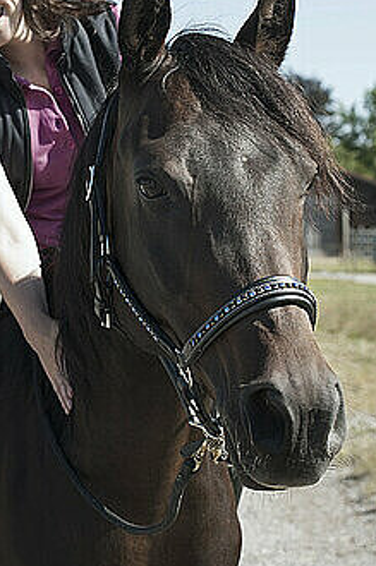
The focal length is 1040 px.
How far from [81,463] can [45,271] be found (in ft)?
1.77

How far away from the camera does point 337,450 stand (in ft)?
5.86

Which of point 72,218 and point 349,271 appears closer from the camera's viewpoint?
point 72,218

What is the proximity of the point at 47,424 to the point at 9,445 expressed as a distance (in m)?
0.13

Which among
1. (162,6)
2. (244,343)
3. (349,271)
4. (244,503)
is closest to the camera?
(244,343)

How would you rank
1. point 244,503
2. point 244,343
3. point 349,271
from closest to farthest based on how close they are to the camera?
point 244,343 < point 244,503 < point 349,271

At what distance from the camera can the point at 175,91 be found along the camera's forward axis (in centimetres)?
210

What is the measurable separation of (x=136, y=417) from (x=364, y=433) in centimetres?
651

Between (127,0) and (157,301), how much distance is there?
2.05 ft

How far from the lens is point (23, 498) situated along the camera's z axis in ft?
8.19

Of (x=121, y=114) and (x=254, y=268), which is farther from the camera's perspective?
(x=121, y=114)

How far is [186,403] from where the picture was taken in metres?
2.01

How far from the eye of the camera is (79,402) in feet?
8.03

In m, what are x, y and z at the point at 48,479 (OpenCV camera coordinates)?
(-0.33, 0.47, 2.48)

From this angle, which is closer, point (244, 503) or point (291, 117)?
point (291, 117)

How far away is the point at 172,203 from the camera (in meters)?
1.95

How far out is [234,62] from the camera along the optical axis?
2107mm

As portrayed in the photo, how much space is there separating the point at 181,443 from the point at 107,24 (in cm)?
122

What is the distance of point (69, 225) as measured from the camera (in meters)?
2.39

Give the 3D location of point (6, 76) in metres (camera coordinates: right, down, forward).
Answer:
(-0.48, -0.54, 2.69)

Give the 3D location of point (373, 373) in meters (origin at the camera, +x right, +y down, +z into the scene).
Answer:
(2.00, 0.97, 11.32)

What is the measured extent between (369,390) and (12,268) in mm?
8035

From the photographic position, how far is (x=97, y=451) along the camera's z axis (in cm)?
241
